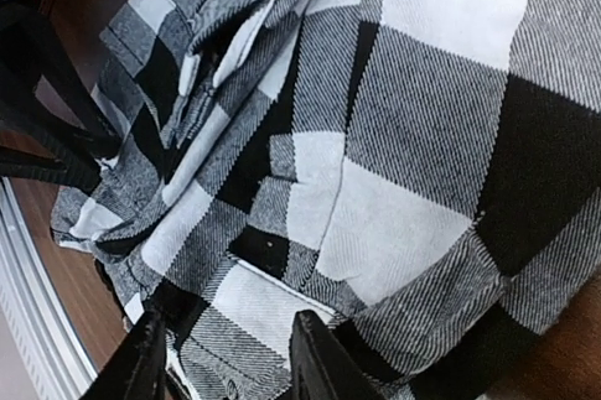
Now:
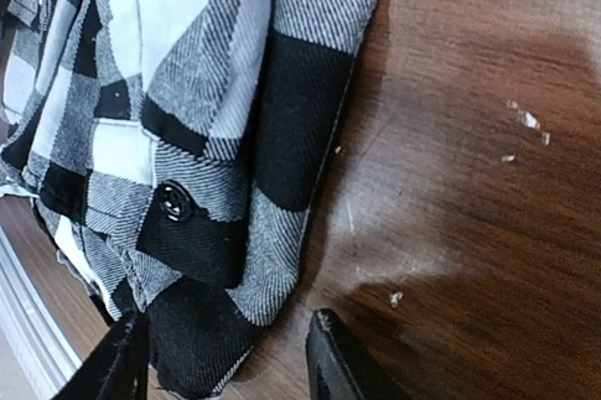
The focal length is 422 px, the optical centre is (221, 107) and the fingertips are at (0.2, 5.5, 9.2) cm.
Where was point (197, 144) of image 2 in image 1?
[389, 375]
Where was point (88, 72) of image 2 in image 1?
[233, 202]
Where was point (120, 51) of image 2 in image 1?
[298, 219]
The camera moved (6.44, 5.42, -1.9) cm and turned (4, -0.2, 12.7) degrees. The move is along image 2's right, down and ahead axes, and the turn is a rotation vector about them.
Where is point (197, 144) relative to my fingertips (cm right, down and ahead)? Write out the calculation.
In image 1: (389, 375)
Lens distortion: too large to triangulate
Depth by eye: about 10.1 cm
Right of the camera = (x - centre x) * depth / focal length = (197 - 221) * 10.1 / 422 = -0.6 cm
Down from the camera = (y - centre y) * depth / focal length = (144 - 107) * 10.1 / 422 = 0.9 cm
From the fingertips = (right, down, depth) - fingertips = (-0.6, 0.9, 10.1) - (0.2, 5.5, 9.2) = (-0.8, -4.6, 0.9) cm
Would closing now pinch that exact spot? no
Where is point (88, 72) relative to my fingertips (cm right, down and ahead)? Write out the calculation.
In image 1: (233, 202)
Lens distortion: small
With the camera's turn undone = (233, 202) rotated by (-4, 0.2, -12.7) degrees = (259, 228)
Shift in x = 259 - 88 = 171 px
Pixels from centre = 259 - 221 = 38 px
Depth = (focal length * move right - pixels from centre * move ahead) / shift = (422 * 6.44 - 38 * (-1.9)) / 171 = (2717.68 - (-72.2)) / 171 = 2789.88 / 171 = 16.3 cm
Right of the camera: about -5.3 cm
Down from the camera: about -1.4 cm
From the fingertips = (right, down, depth) - fingertips = (-5.3, -1.4, 16.3) - (0.2, 5.5, 9.2) = (-5.5, -6.9, 7.1) cm
Would closing now pinch that exact spot? no
